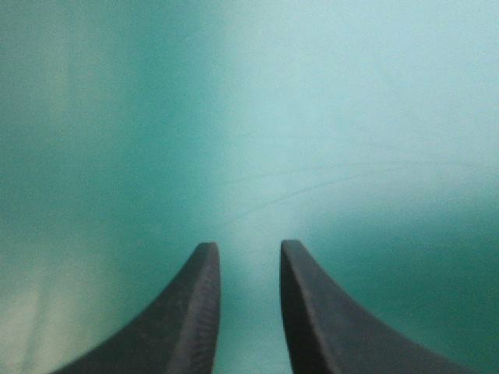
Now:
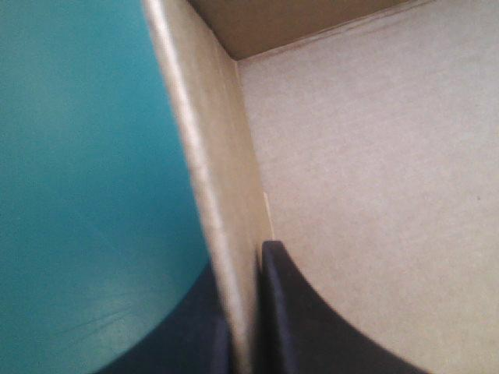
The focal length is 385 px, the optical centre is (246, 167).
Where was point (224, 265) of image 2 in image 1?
moved
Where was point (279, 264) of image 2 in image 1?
on the gripper
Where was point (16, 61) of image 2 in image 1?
out of view
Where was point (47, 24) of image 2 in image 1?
out of view
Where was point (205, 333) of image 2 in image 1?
on the gripper
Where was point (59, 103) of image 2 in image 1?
out of view
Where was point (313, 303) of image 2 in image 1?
on the gripper
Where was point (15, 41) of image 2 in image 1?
out of view
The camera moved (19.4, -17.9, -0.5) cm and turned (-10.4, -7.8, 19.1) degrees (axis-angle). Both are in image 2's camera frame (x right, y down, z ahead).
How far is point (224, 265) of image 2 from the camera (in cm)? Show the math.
Match in image 1: it moved, so can't triangulate
Depth by eye ≈ 9.3 cm
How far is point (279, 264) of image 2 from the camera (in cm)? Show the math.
Match in image 1: it moves with the camera, so can't triangulate
Depth by eye ≈ 9.9 cm
